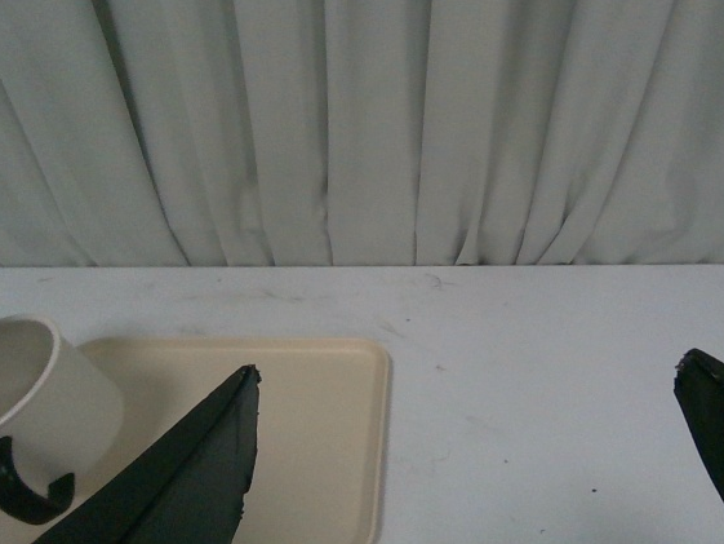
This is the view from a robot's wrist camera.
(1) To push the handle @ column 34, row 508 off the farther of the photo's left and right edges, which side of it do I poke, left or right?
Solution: left
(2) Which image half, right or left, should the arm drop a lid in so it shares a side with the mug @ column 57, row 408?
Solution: left
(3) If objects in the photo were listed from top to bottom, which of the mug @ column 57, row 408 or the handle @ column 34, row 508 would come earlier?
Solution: the mug
